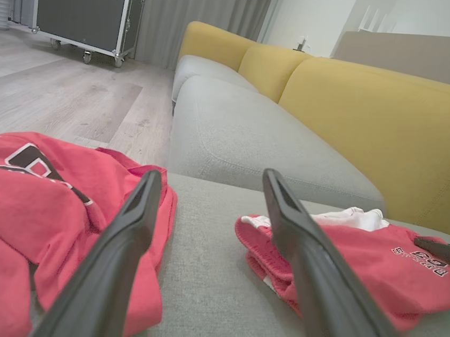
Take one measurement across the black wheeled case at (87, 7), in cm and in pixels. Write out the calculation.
Physical size ≈ 73.0 cm
Edges: (37, 5), (129, 10)
Size in the image = √((129 - 37)² + (10 - 5)²) = 92 px
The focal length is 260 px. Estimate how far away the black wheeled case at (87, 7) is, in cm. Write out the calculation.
Depth = focal length × physical size / size in the image = 260 × 73.0 / 92 = 206.3 cm
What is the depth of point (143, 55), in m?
3.325
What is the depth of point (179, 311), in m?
0.183
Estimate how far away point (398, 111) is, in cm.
79.5
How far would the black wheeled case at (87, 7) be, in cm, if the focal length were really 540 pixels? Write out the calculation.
Depth = focal length × physical size / size in the image = 540 × 73.0 / 92 = 428.5 cm
